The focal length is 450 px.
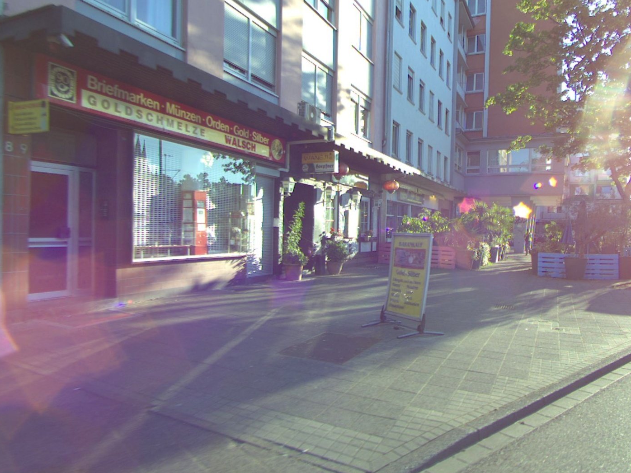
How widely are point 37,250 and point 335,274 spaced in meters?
7.45

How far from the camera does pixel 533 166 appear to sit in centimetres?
3111

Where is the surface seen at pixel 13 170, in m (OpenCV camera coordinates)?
(-4.02, -0.85, 6.26)

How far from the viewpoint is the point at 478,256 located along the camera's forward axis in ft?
53.8

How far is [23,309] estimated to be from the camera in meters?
6.41

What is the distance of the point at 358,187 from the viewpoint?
1616 cm

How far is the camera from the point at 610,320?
7.28 metres

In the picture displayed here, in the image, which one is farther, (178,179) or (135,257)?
(178,179)

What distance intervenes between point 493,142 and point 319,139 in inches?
978

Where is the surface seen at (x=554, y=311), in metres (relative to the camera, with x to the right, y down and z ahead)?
(4.52, 1.36, 8.23)

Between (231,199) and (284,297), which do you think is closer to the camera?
(284,297)

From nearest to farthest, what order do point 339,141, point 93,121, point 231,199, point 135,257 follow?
1. point 93,121
2. point 135,257
3. point 231,199
4. point 339,141

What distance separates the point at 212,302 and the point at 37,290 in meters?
2.65

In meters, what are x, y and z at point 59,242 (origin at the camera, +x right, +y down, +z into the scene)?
(-4.15, 0.09, 7.58)

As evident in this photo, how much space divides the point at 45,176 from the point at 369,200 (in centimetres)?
1183

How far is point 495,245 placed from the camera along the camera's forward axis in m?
20.3

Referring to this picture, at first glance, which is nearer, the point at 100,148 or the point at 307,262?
the point at 100,148

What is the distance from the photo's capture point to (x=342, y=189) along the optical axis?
584 inches

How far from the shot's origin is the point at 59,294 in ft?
24.8

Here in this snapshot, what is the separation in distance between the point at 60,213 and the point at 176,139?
2305 mm

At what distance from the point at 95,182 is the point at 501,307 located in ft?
25.7

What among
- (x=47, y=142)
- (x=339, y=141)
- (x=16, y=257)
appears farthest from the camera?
(x=339, y=141)

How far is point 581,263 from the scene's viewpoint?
13.8 metres
